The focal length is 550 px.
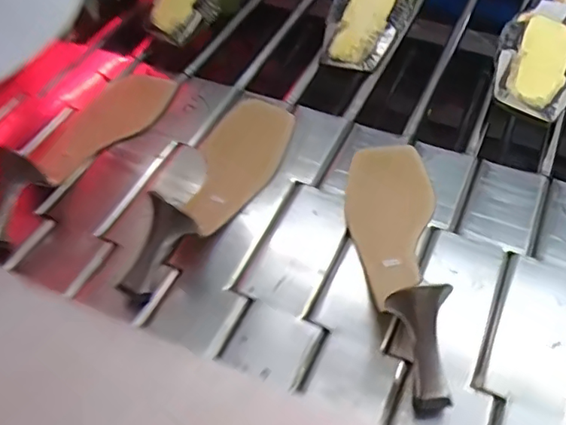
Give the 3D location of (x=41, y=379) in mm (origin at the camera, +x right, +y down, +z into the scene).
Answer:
(-145, 100, 331)

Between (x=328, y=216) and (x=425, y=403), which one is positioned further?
(x=328, y=216)

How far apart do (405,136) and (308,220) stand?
5.46 inches

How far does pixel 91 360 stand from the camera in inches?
13.31

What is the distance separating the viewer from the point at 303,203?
491mm

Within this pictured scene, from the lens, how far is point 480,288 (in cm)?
43.1

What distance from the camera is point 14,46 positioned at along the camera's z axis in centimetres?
45.5

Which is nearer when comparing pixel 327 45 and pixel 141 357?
pixel 141 357

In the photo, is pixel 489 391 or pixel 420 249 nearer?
pixel 489 391

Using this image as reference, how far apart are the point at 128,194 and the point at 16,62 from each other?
14.5cm

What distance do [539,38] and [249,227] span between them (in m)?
0.329

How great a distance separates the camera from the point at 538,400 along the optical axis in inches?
14.79

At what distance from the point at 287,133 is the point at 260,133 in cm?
2.8

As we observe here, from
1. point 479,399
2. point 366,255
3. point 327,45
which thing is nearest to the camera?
point 479,399

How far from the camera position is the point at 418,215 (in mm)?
462

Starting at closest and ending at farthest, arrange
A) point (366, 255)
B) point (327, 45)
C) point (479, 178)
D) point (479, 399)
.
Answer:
point (479, 399), point (366, 255), point (479, 178), point (327, 45)

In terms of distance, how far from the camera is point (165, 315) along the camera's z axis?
1.411 feet

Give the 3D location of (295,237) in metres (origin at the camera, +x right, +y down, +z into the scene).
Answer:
(0.010, 0.021, 0.464)

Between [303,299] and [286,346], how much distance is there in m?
0.041

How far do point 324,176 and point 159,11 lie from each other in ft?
0.930

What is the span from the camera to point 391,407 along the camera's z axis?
1.237ft

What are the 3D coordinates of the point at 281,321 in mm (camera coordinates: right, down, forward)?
(-1, 82, 416)

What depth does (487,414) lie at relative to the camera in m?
0.372
